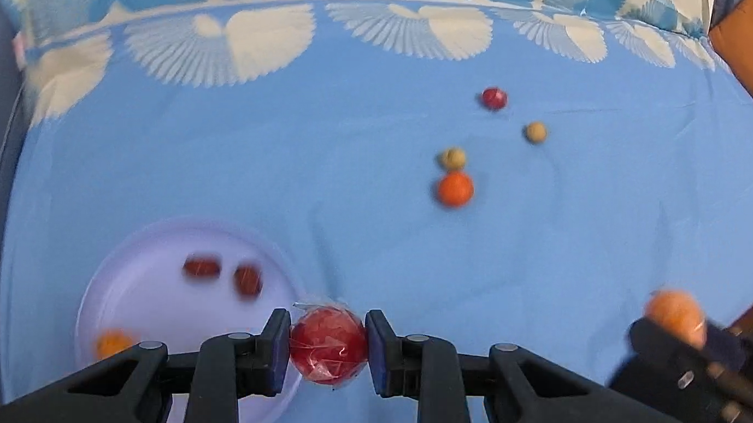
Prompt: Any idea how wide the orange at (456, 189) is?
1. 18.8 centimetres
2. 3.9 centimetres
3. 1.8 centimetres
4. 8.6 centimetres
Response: 2

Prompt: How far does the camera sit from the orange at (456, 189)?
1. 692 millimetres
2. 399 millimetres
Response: 2

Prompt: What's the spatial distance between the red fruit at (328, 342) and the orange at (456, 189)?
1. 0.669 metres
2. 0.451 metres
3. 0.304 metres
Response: 3

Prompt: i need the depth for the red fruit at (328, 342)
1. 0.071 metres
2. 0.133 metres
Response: 2

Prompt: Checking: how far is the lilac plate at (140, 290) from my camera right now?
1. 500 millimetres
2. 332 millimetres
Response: 2

